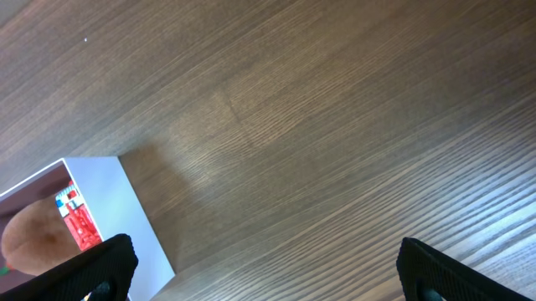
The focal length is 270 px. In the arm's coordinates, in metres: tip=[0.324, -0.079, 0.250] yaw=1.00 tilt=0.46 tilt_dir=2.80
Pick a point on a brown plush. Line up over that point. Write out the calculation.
Brown plush: pixel (39, 246)
Going straight down, the gripper lands at: (289, 180)
Error right in the image ≈ -0.293 m
Error up in the image ≈ -0.078 m
Image right, in the arm's axes = (cos(yaw), sin(yaw)) = (cos(1.00), sin(1.00)) = (0.540, 0.841)
Image up, in the arm's axes = (-sin(yaw), cos(yaw)) = (-0.841, 0.540)
Move = error right × image right + error up × image up = -0.293 × (0.540, 0.841) + (-0.078) × (-0.841, 0.540) = (-0.093, -0.289) m
Target = tip + move = (0.324, -0.079) + (-0.093, -0.289) = (0.231, -0.368) m
Distance to move = √((-0.093)² + (-0.289)²) = 0.304 m
Lined up before moving (within 0.02 m)? 0.304 ≥ 0.02, so no
